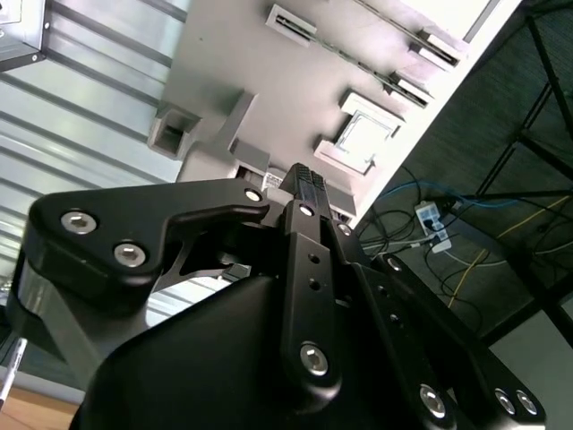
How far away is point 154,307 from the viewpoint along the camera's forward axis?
0.467m

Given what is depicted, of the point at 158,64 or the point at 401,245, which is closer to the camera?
the point at 158,64

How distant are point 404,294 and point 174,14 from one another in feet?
0.930

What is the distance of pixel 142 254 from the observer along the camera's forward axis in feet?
0.237

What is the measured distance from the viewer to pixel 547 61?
2.981 feet

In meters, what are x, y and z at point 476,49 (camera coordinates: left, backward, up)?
(-0.155, -0.283, 0.133)

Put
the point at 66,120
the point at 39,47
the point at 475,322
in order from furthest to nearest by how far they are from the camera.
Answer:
the point at 475,322, the point at 66,120, the point at 39,47

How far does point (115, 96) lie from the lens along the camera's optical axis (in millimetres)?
321

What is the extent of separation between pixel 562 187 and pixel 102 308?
1.501 metres

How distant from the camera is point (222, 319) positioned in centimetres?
7.2

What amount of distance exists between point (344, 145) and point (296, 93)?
0.061 metres

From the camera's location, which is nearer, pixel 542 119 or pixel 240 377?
pixel 240 377

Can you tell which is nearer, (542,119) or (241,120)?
(241,120)

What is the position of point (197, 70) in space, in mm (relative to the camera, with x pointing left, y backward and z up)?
(75, -300, 122)

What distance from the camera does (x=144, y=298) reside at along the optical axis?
7.2 cm

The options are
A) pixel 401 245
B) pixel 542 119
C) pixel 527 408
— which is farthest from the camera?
pixel 401 245

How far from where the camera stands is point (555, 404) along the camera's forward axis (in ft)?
4.169

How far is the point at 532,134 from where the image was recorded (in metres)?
1.113

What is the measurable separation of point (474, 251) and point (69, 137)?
1416 mm

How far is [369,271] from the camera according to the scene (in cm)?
10.0

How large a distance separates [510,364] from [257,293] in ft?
5.937

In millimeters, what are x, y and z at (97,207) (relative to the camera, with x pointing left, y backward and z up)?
(41, -77, 1)

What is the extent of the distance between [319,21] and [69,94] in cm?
23.3
